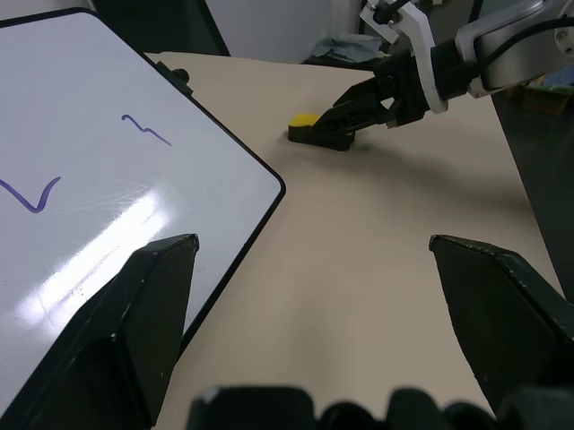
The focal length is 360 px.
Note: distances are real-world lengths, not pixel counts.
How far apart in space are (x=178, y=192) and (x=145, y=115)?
0.061 metres

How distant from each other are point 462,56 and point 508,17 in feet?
0.123

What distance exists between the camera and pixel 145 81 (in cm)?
25.2

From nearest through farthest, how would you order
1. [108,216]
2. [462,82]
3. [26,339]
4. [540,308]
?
[540,308] → [26,339] → [108,216] → [462,82]

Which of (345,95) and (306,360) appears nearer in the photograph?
(306,360)

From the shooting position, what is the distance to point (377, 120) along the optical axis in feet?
1.095

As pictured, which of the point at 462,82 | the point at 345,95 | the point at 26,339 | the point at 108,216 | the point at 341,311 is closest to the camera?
the point at 26,339

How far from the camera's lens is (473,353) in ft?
0.264

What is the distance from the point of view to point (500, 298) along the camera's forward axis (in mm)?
72

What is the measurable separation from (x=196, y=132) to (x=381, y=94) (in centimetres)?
17.2

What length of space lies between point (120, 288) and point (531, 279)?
3.11 inches

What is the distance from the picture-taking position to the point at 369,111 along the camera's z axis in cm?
33.1

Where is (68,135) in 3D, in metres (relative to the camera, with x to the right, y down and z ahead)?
(-0.121, -0.045, 0.196)

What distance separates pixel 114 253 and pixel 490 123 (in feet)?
1.484

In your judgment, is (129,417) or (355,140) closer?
(129,417)

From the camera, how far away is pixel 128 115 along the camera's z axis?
9.01 inches

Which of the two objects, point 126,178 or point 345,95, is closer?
point 126,178

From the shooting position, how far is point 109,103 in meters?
0.225

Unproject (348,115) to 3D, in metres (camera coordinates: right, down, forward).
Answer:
(0.060, -0.097, 0.342)

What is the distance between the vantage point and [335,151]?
38.2 cm

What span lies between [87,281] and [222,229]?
0.083 metres

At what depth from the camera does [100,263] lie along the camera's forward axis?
0.173m

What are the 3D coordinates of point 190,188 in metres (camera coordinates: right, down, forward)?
(-0.061, -0.018, 0.228)
